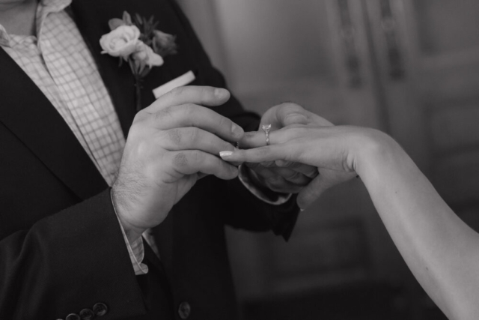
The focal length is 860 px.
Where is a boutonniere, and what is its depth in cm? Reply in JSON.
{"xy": [138, 46], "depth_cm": 90.8}
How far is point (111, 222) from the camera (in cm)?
79.2
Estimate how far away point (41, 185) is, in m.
0.829
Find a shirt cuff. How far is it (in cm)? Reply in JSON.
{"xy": [134, 249], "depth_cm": 84.6}
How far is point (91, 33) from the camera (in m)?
0.933
